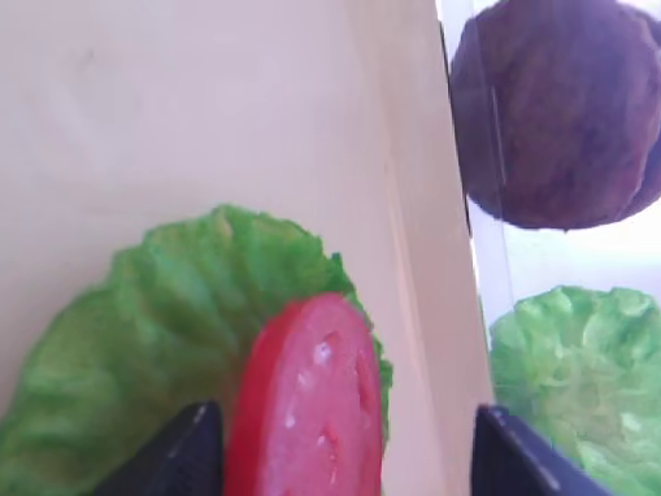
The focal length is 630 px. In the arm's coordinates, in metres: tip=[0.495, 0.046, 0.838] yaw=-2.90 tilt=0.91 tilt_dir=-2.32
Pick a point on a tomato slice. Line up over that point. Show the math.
Tomato slice: pixel (305, 455)
Where the gripper would land: (304, 423)
Gap right in the image ≈ 0.001 m
Gap up in the image ≈ -0.007 m
Image right, in the arm's axes = (cos(yaw), sin(yaw)) = (cos(-2.90), sin(-2.90)) = (-0.971, -0.239)
Image up, in the arm's axes = (-sin(yaw), cos(yaw)) = (0.239, -0.971)
Move = gap right * image right + gap up * image up = 0.001 * (-0.971, -0.239) + (-0.007) * (0.239, -0.971) = (-0.003, 0.007) m
Target = tip + move = (0.495, 0.046) + (-0.003, 0.007) = (0.492, 0.053) m
Length of the move = sqrt((-0.003)^2 + 0.007^2) = 0.008 m
Lined up before the move (within 0.02 m)? 0.008 < 0.02, so yes
